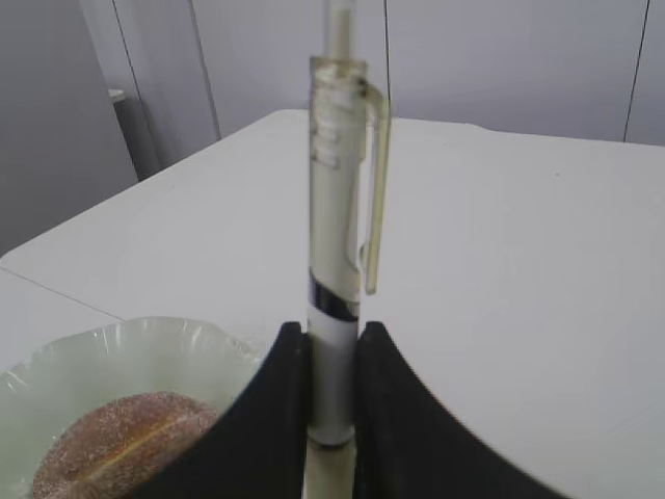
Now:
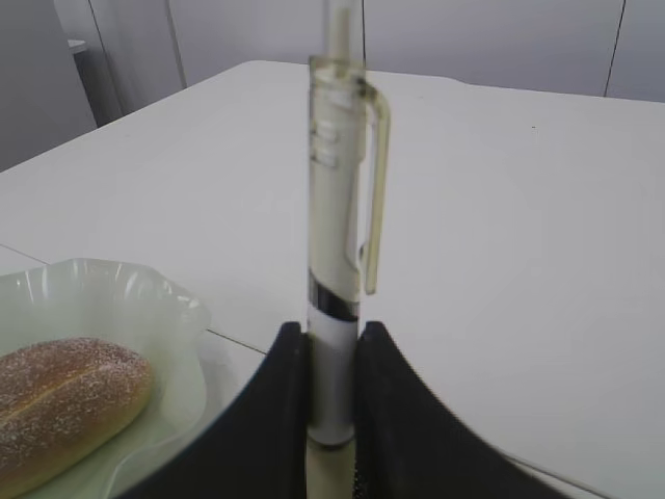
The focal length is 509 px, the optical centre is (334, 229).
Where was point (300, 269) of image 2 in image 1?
hidden
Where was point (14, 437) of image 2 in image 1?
[109, 484]
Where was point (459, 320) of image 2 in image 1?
[496, 370]
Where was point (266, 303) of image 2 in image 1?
hidden
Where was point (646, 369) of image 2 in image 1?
out of view
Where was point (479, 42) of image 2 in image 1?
[500, 91]
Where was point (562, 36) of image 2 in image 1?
[580, 86]
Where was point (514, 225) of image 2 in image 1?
[543, 274]
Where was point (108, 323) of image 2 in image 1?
[175, 375]
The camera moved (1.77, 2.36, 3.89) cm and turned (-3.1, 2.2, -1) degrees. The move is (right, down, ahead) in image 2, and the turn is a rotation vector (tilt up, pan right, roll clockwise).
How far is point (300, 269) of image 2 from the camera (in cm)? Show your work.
Match in image 1: hidden, so can't triangulate
Depth by eye ≈ 42.9 cm
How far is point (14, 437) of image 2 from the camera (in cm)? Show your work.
Match in image 1: (109, 484)
Lens distortion: small
With the camera's turn undone = (109, 484) rotated by (3.1, -2.2, 1) degrees = (87, 451)
Parallax in x = 87 − 14 = 73 px
Pixels from centre = 87 − 334 = -247 px
Depth = (focal length × move right − pixels from centre × move ahead) ÷ parallax = (509 × 1.77 − (-247) × 3.89) ÷ 73 = (900.93 − (-960.83)) ÷ 73 = 1861.76 ÷ 73 = 25.5 cm
